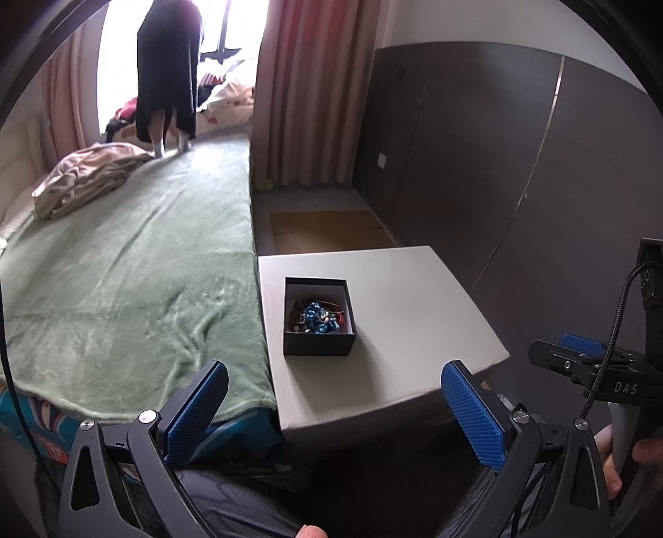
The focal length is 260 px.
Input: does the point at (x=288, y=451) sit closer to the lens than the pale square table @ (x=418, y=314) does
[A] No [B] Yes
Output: B
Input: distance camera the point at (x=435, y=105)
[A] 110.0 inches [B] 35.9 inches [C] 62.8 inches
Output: B
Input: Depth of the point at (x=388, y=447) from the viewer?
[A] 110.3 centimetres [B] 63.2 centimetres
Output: B
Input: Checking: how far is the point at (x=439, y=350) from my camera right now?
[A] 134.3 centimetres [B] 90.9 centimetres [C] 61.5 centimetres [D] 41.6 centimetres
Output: D
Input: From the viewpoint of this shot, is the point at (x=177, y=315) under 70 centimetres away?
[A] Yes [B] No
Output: A
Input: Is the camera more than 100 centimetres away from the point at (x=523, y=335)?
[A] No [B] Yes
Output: A
